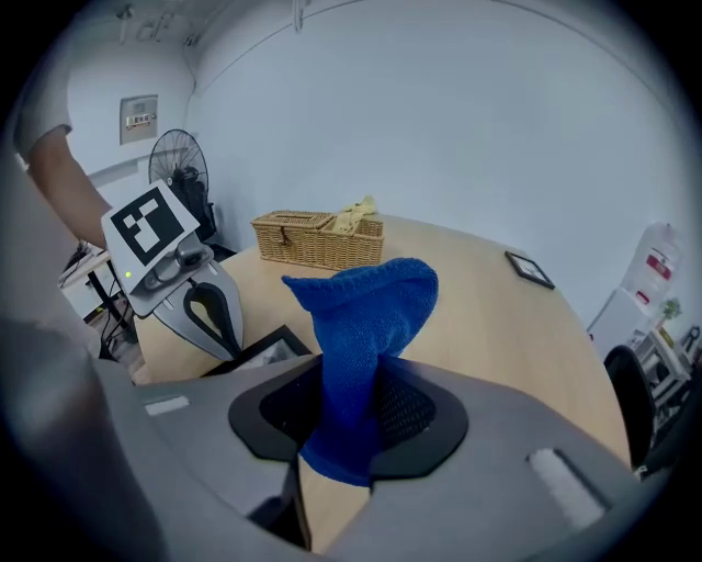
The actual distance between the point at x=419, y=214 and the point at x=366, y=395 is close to 88.3 cm.
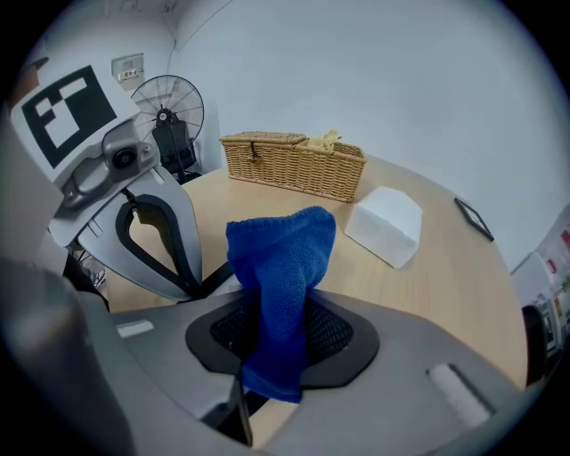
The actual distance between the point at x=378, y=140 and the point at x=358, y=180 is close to 61.6 cm.
